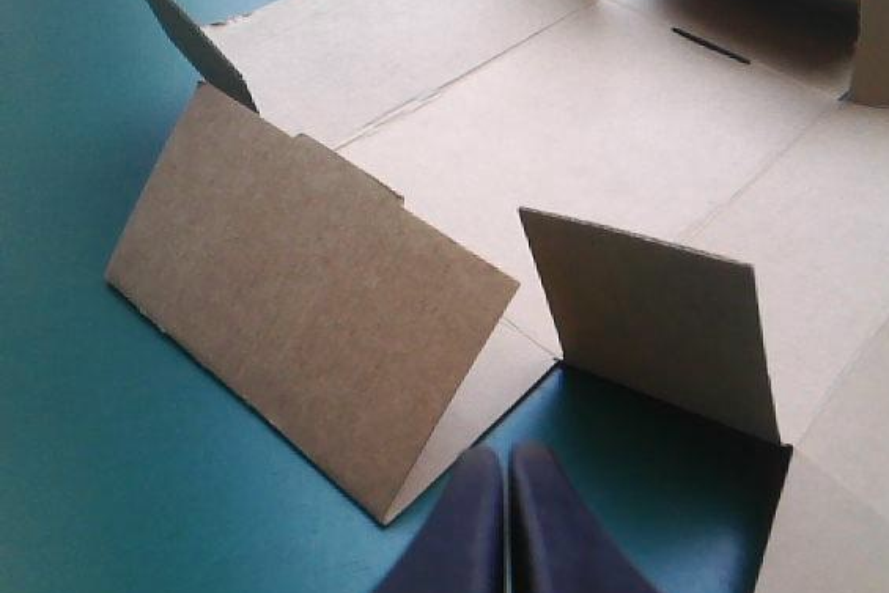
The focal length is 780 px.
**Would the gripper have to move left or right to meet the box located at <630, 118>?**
right

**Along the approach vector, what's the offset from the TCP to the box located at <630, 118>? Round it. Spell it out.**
thirty-seven centimetres

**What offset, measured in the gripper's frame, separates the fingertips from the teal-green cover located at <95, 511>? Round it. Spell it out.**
fifteen centimetres to the left, then ten centimetres down, then fourteen centimetres forward

